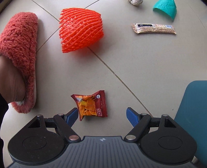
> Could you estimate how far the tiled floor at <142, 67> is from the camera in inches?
Roughly 8.6 inches from the viewpoint.
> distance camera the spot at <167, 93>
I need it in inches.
It's 9.0 inches away.
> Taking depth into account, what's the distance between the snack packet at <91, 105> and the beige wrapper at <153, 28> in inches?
Roughly 10.0 inches in a straight line.
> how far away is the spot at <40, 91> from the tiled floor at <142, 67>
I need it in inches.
About 10.3 inches.
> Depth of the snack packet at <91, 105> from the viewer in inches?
About 7.8 inches.
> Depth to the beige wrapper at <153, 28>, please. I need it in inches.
Somewhere near 8.0 inches.
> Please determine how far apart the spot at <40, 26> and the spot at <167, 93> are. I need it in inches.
I'd say 16.0 inches.
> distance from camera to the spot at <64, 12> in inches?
That's 5.6 inches.
